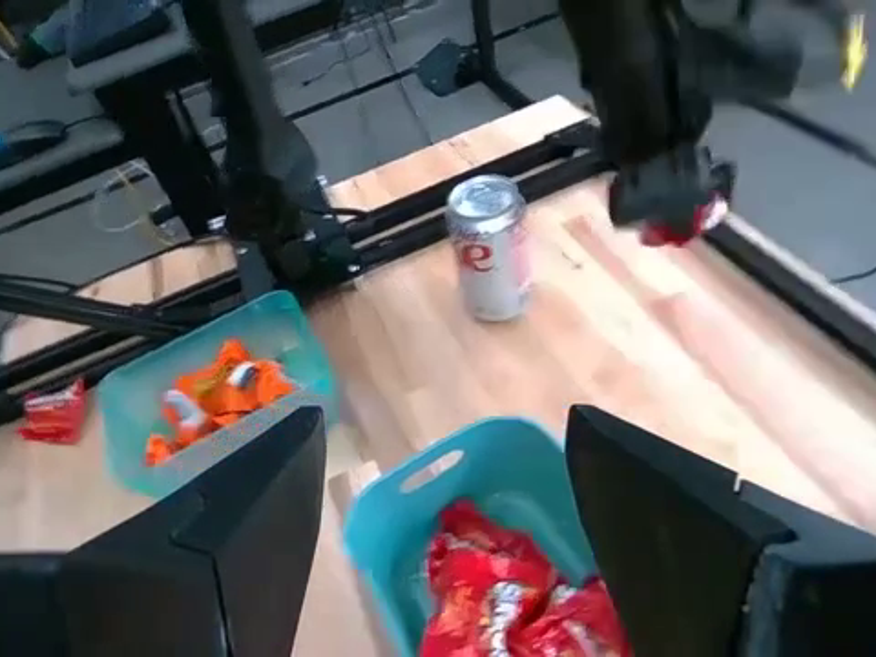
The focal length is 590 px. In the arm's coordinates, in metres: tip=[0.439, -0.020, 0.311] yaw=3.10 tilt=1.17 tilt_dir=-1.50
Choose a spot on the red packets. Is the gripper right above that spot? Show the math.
Red packets: at (506, 584)
Spot straight below the gripper: below the image
Offset right in the image ~ -0.014 m
Offset up in the image ~ 0.077 m
Image right, in the arm's axes = (cos(yaw), sin(yaw)) = (cos(3.10), sin(3.10)) = (-0.999, 0.042)
Image up, in the arm's axes = (-sin(yaw), cos(yaw)) = (-0.042, -0.999)
Move = offset right * image right + offset up * image up = -0.014 * (-0.999, 0.042) + 0.077 * (-0.042, -0.999) = (0.011, -0.078) m
Goal = tip + move = (0.439, -0.020) + (0.011, -0.078) = (0.450, -0.098) m
Length of the move = sqrt(0.011**2 + (-0.078)**2) = 0.079 m
Lined up (within 0.02 m)? 0.079 >= 0.02, so no
